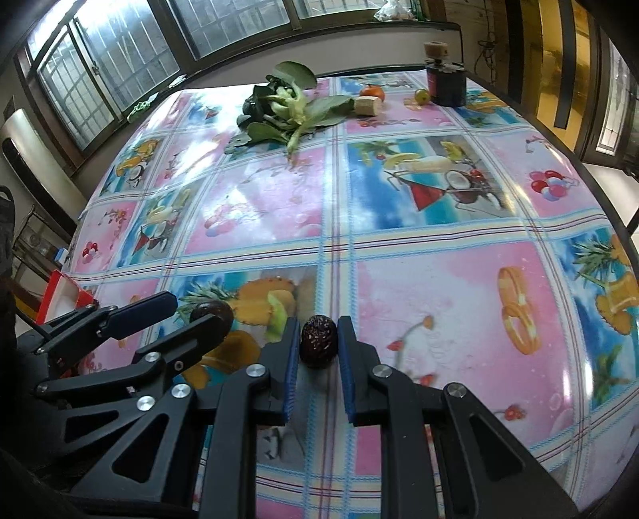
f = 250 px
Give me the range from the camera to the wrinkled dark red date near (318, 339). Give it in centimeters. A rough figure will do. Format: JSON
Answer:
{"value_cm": 11}
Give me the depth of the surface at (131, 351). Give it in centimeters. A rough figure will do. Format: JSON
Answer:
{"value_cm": 16}
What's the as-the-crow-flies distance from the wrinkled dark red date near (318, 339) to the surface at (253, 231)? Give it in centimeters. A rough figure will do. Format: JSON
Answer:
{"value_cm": 11}
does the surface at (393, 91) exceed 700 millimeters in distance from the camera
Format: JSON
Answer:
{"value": false}
